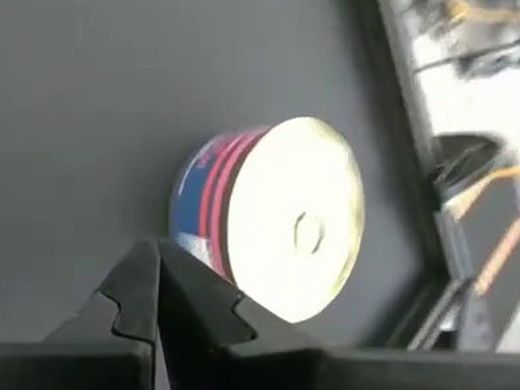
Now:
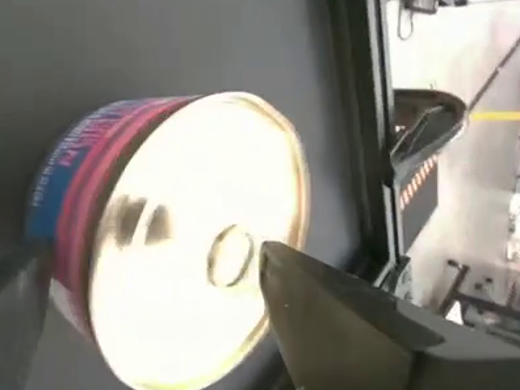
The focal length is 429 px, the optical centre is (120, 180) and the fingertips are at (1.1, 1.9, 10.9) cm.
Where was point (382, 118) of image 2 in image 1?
[426, 154]
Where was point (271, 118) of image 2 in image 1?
[331, 137]
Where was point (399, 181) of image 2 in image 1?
[450, 205]
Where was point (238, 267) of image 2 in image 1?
[315, 240]
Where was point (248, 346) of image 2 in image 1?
[338, 288]
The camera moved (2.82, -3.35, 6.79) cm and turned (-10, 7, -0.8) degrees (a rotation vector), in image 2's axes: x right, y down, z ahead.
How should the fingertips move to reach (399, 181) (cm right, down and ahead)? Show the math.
In image 1: (450, 205)
Lens distortion: small
Corrected for the turn = (450, 205) rotated by (10, -7, 0.8) degrees = (375, 135)
Parallax in y = 135 - 181 = -46 px
Pixels from centre = 135 - 180 = -45 px
Depth = (focal length * move down - pixels from centre * move ahead) / parallax = (429 * (-3.35) - (-45) * 6.79) / (-46) = (-1437.15 - (-305.55)) / (-46) = -1131.6 / (-46) = 24.6 cm
Right of the camera ~ 16.2 cm
Down from the camera ~ 0.1 cm
From the fingertips = (right, down, depth) - fingertips = (16.2, 0.1, 24.6) - (1.1, 1.9, 10.9) = (15.1, -1.8, 13.7) cm
Would the fingertips close on that exact spot? no
